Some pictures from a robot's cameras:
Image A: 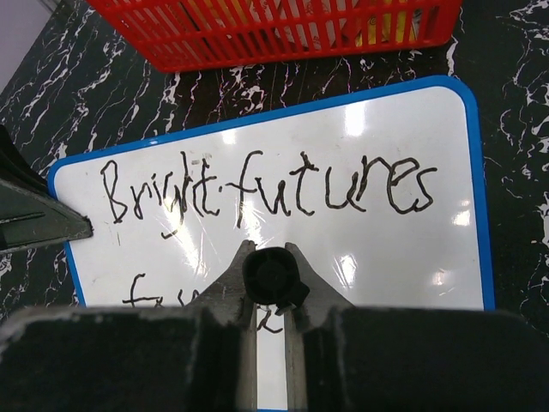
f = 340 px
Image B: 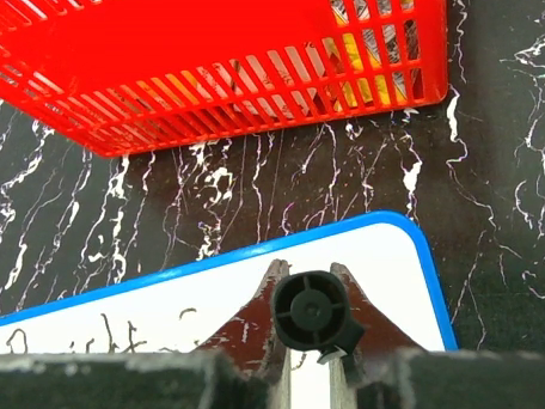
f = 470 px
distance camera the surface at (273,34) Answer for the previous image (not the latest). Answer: 0.377 metres
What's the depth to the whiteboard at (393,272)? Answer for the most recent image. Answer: 0.207 metres
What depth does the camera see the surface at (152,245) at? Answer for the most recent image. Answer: 0.463 metres
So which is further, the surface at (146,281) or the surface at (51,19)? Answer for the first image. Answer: the surface at (51,19)
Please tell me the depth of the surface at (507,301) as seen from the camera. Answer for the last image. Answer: 0.300 metres
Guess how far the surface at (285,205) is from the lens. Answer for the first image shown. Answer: 0.211 metres
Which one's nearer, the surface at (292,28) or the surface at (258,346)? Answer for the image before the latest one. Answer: the surface at (258,346)
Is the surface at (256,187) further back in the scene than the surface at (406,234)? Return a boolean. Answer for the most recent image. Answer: true
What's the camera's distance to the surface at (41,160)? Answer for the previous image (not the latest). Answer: 0.496 metres
